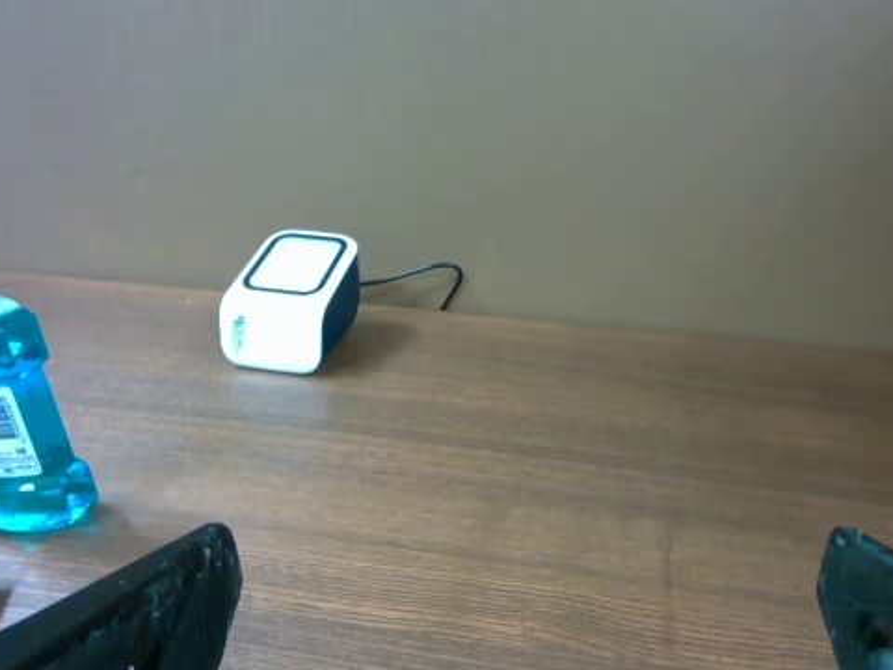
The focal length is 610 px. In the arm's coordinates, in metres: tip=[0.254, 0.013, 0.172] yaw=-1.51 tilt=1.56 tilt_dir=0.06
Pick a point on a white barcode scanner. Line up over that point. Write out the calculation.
White barcode scanner: at (289, 300)
Going straight down, the gripper lands: below the picture
Offset right in the picture ≈ -0.192 m
Offset up in the picture ≈ 0.384 m
Picture right, in the arm's axes = (cos(yaw), sin(yaw)) = (cos(-1.51), sin(-1.51)) = (0.061, -0.998)
Picture up, in the arm's axes = (-sin(yaw), cos(yaw)) = (0.998, 0.061)
Move = offset right * picture right + offset up * picture up = -0.192 * (0.061, -0.998) + 0.384 * (0.998, 0.061) = (0.372, 0.215) m
Target = tip + move = (0.254, 0.013) + (0.372, 0.215) = (0.626, 0.228) m
Length of the move = sqrt(0.372^2 + 0.215^2) = 0.430 m
Lined up before moving (within 0.02 m)? 0.430 >= 0.02, so no
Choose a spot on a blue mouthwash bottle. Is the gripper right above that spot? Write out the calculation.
Blue mouthwash bottle: at (17, 482)
Going straight down, the gripper lands: below the picture
Offset right in the picture ≈ -0.266 m
Offset up in the picture ≈ 0.182 m
Picture right, in the arm's axes = (cos(yaw), sin(yaw)) = (cos(-1.51), sin(-1.51)) = (0.061, -0.998)
Picture up, in the arm's axes = (-sin(yaw), cos(yaw)) = (0.998, 0.061)
Move = offset right * picture right + offset up * picture up = -0.266 * (0.061, -0.998) + 0.182 * (0.998, 0.061) = (0.165, 0.277) m
Target = tip + move = (0.254, 0.013) + (0.165, 0.277) = (0.419, 0.290) m
Length of the move = sqrt(0.165^2 + 0.277^2) = 0.322 m
Lined up (within 0.02 m)? 0.322 >= 0.02, so no
